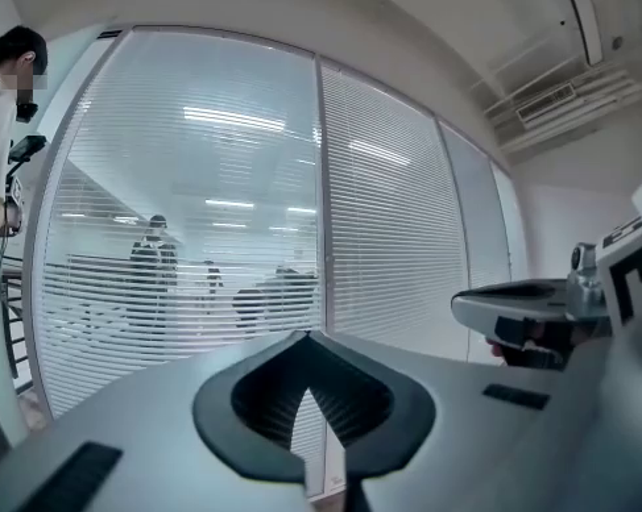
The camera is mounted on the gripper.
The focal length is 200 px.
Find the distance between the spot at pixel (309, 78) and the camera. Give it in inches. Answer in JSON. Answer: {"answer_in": 25.4}
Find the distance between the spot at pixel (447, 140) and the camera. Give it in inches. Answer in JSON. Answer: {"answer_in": 40.1}
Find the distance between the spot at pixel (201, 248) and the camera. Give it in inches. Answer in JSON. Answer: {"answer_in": 19.0}
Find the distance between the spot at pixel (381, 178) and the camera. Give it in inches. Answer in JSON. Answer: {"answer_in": 29.9}
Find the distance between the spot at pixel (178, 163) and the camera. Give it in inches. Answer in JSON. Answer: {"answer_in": 17.8}
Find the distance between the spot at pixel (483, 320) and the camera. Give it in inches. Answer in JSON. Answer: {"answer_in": 5.4}
